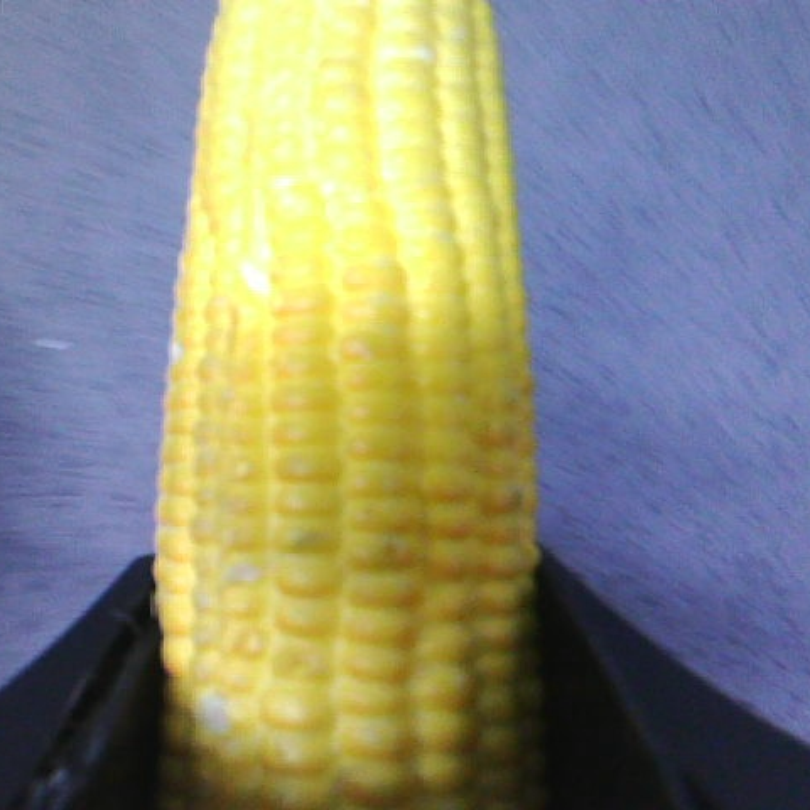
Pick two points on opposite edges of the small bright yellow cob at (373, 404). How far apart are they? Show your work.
True size: about 4.5 cm
Edge pixels: (167, 407), (530, 402)
Apparent size = sqrt((530 - 167)^2 + (407 - 402)^2) = 363 px
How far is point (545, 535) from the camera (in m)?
0.291
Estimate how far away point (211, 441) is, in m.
0.094
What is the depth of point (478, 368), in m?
0.097
